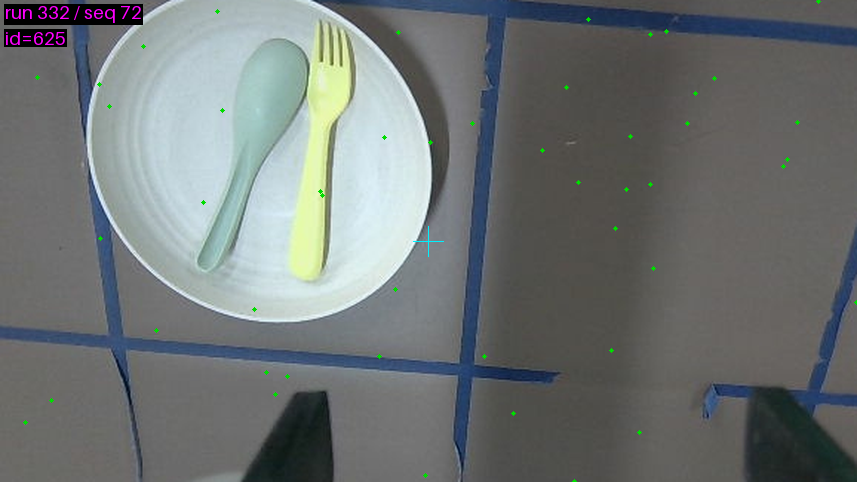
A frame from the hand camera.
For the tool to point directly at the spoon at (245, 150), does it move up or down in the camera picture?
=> Go up.
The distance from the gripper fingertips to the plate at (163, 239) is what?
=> Around 34.0 centimetres, I'd say.
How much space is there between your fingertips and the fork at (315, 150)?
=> Looks like 28.8 centimetres.
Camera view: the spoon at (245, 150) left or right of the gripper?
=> My answer: left.
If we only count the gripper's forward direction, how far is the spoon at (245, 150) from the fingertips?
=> 25.9 centimetres forward.
